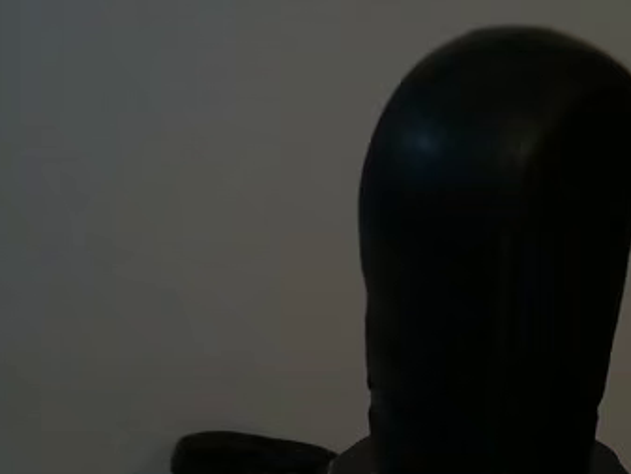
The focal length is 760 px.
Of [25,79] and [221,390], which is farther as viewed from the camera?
[221,390]

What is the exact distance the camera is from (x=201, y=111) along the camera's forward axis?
0.38 meters

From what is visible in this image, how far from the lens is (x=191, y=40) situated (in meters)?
0.36

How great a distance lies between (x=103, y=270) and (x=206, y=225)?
0.240 feet

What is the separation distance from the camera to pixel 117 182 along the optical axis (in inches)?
16.20

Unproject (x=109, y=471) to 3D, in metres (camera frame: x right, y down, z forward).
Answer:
(-0.147, 0.167, 0.541)

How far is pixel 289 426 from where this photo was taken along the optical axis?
0.49 meters

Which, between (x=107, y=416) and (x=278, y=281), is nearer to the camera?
(x=278, y=281)

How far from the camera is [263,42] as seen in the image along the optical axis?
0.36 metres

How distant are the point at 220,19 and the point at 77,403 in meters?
0.28

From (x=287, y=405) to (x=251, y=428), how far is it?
0.03 meters

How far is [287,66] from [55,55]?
110mm

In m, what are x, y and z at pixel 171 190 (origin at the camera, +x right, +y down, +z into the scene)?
(-0.075, -0.023, 0.409)

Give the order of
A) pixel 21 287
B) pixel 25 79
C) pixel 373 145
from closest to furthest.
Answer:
pixel 373 145 → pixel 25 79 → pixel 21 287

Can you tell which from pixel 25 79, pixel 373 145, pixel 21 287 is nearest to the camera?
pixel 373 145

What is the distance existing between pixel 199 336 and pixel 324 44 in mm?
195

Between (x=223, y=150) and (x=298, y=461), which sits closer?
(x=223, y=150)

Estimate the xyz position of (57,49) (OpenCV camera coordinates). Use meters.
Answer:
(-0.120, -0.086, 0.378)

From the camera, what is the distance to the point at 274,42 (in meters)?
0.36

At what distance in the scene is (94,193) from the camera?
0.42 metres

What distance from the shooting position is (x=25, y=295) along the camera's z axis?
466mm

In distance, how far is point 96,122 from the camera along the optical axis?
1.295 feet

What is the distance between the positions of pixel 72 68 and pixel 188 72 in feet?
0.18
